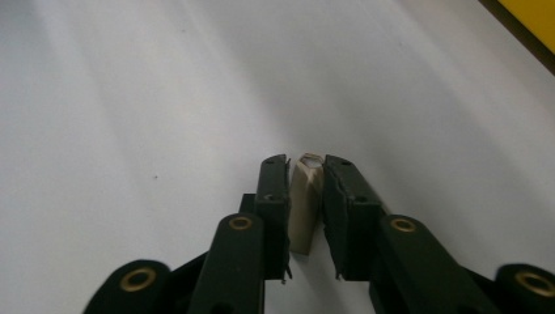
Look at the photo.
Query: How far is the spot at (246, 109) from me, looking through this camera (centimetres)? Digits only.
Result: 13
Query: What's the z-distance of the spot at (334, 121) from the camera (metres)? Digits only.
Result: 0.12
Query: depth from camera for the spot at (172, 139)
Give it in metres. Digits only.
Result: 0.12
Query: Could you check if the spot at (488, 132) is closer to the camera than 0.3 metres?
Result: yes
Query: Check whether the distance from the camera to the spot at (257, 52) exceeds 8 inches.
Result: no
